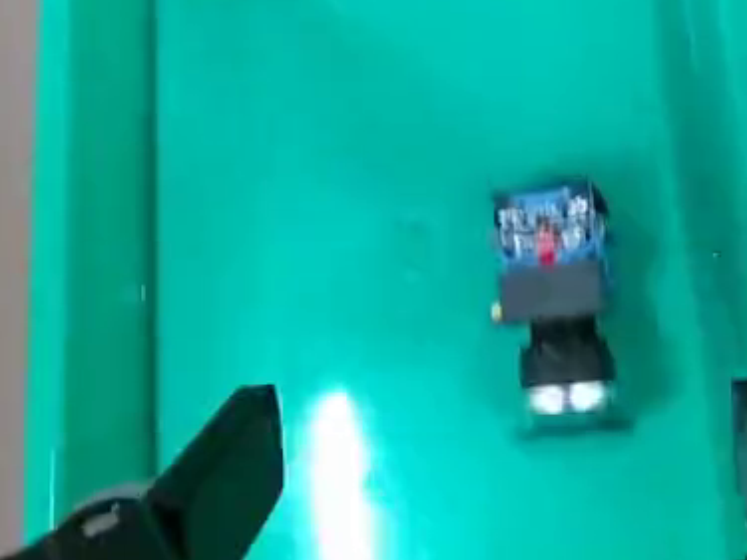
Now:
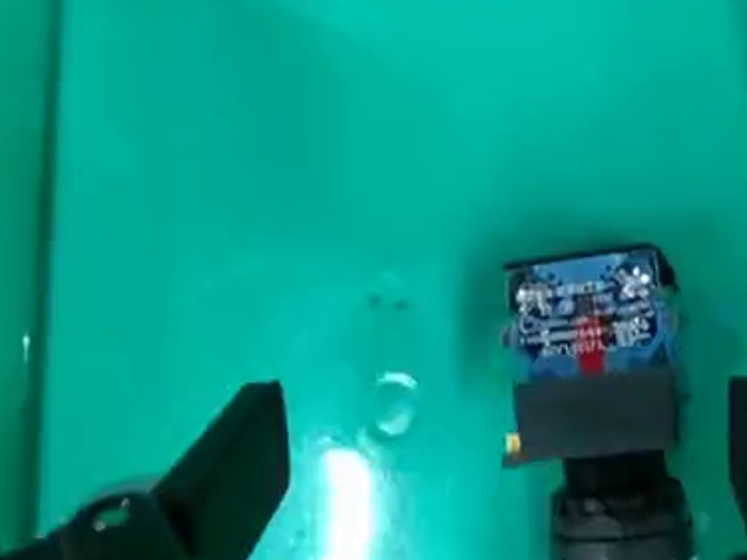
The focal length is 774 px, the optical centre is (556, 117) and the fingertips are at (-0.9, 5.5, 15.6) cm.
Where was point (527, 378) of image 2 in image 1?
[506, 270]
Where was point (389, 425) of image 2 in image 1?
[413, 302]
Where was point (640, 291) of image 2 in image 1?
[580, 211]
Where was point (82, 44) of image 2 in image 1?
[173, 34]
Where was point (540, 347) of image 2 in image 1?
[514, 249]
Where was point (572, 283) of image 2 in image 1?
[536, 206]
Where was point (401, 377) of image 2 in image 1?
[421, 270]
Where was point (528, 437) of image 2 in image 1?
[507, 309]
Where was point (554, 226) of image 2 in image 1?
[524, 162]
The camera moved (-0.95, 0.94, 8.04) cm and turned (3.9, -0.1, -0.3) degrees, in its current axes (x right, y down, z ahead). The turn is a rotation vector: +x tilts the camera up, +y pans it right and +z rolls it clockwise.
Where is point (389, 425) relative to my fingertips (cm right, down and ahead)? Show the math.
Same point in image 1: (413, 302)
Lens distortion: small
Without the rotation = (413, 302) rotated by (-3.9, 0.1, 0.3) degrees = (411, 358)
Shift in y = 358 - 425 = -67 px
Pixels from centre = 358 - 117 = 241 px
Depth = (focal length * move down - pixels from centre * move ahead) / shift = (774 * 0.94 - 241 * 8.04) / (-67) = (727.56 - 1937.64) / (-67) = -1210.08 / (-67) = 18.1 cm
Right of the camera = (x - centre x) * depth / focal length = (389 - 556) * 18.1 / 774 = -3.9 cm
Down from the camera = (y - centre y) * depth / focal length = (425 - 117) * 18.1 / 774 = 7.2 cm
Offset = (right, down, depth) - fingertips = (-3.9, 7.2, 18.1) - (-0.9, 5.5, 15.6) = (-3.0, 1.7, 2.5) cm
Would closing now pinch that exact spot? no
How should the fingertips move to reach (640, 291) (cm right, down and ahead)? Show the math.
Same point in image 1: (580, 211)
Lens distortion: small
Without the rotation = (580, 211) rotated by (-3.9, 0.1, 0.3) degrees = (581, 265)
Shift in x = 581 - 640 = -59 px
Pixels from centre = 581 - 556 = 25 px
Depth = (focal length * move right - pixels from centre * move ahead) / shift = (774 * (-0.95) - 25 * 8.04) / (-59) = (-735.3 - 201) / (-59) = -936.3 / (-59) = 15.9 cm
Right of the camera = (x - centre x) * depth / focal length = (640 - 556) * 15.9 / 774 = 1.7 cm
Down from the camera = (y - centre y) * depth / focal length = (291 - 117) * 15.9 / 774 = 3.6 cm
Offset = (right, down, depth) - fingertips = (1.7, 3.6, 15.9) - (-0.9, 5.5, 15.6) = (2.6, -1.9, 0.3) cm
Would closing now pinch that exact spot? maybe
